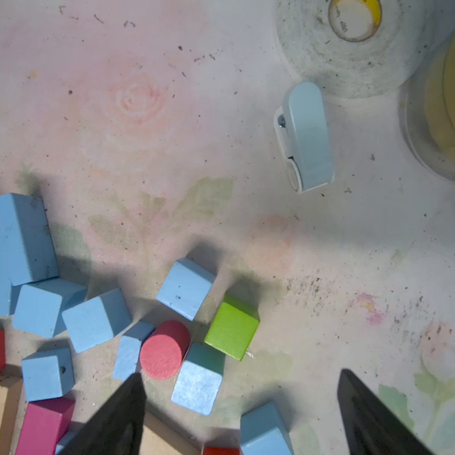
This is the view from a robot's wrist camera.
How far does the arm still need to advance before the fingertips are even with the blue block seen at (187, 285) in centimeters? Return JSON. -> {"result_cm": 8.4}
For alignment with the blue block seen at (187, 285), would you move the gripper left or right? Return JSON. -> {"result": "left"}
